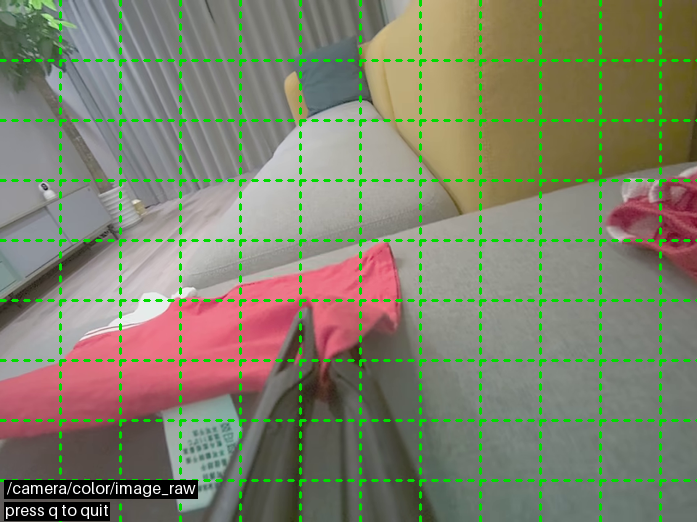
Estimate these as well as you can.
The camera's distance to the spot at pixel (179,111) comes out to 3.54 metres.
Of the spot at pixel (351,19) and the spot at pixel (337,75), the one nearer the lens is the spot at pixel (337,75).
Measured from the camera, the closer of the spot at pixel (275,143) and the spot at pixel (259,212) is the spot at pixel (259,212).
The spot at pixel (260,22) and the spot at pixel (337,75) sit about 1.27 metres from each other.
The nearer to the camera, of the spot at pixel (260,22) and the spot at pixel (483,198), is the spot at pixel (483,198).
